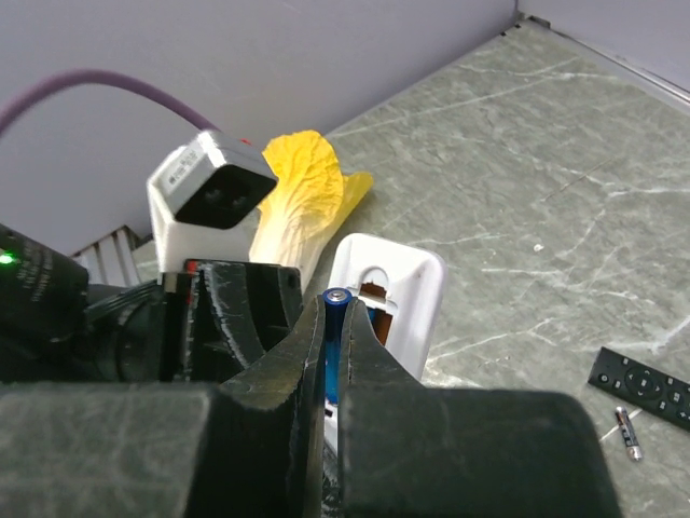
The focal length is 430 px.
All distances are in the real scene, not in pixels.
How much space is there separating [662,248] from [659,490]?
0.781ft

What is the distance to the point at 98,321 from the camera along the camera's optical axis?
0.228 m

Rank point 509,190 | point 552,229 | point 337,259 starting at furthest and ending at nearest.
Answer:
point 509,190 > point 552,229 > point 337,259

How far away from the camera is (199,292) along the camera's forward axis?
18.6cm

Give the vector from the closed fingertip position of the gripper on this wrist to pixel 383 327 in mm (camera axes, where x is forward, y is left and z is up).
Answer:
(20, -17, -10)

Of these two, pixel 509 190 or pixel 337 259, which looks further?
pixel 509 190

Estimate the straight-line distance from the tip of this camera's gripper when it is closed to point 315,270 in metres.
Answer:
0.373

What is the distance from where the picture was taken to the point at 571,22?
64.8cm

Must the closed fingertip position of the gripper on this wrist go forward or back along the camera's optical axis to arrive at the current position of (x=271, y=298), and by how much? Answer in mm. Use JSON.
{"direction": "forward", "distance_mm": 75}

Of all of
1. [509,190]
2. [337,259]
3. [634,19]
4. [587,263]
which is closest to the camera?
[337,259]

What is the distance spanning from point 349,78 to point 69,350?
540mm

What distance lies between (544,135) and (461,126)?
110 millimetres

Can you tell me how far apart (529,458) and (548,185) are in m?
0.547

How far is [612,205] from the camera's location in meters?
0.485

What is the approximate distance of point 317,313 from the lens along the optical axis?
4.96 inches

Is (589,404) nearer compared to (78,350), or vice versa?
(78,350)

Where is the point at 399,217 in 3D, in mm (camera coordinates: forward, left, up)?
(537, -59, 50)

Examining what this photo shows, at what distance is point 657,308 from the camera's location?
41.8 centimetres

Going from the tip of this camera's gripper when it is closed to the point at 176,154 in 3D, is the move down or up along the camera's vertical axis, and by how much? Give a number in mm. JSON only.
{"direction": "up", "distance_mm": 66}

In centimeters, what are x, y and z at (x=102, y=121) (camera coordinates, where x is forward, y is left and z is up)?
(50.3, 29.9, 16.2)

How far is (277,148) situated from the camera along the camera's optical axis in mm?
496

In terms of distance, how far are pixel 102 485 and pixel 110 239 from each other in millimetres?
684

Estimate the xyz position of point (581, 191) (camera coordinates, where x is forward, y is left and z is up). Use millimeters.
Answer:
(503, -273, 78)

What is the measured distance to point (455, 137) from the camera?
587 mm

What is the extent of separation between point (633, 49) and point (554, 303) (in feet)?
1.348

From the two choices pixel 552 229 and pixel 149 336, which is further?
pixel 552 229

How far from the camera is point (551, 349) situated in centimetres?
41.9
